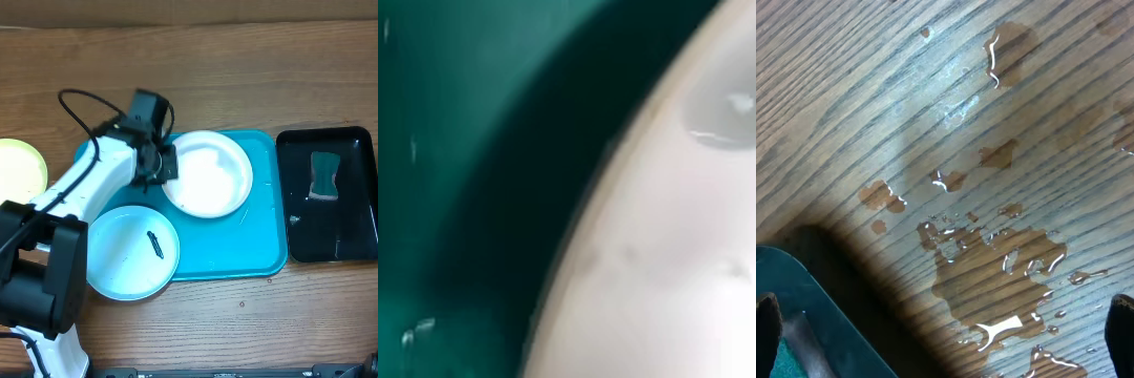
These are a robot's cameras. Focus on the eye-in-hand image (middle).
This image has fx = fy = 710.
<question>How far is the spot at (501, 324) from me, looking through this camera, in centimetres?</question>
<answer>approx. 12 centimetres</answer>
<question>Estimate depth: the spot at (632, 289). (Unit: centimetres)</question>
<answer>approx. 11 centimetres</answer>
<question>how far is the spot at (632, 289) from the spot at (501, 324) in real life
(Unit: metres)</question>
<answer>approx. 0.03 metres</answer>
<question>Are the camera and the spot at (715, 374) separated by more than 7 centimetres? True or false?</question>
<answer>true</answer>
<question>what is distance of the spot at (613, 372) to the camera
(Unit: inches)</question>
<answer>approx. 4 inches</answer>
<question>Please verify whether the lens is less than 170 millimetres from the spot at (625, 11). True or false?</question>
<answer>true</answer>
